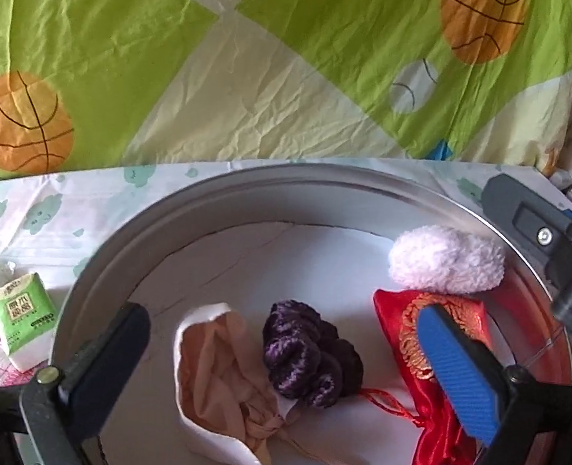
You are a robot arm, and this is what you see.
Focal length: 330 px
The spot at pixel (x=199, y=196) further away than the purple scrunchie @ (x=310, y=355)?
yes
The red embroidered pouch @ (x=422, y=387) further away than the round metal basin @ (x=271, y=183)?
no
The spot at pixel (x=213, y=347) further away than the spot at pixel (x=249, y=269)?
no
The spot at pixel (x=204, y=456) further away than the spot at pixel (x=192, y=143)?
no
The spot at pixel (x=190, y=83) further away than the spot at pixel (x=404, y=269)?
yes
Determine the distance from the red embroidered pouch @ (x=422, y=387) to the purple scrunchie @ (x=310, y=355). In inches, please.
2.6
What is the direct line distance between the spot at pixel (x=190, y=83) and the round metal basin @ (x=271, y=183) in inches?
6.1
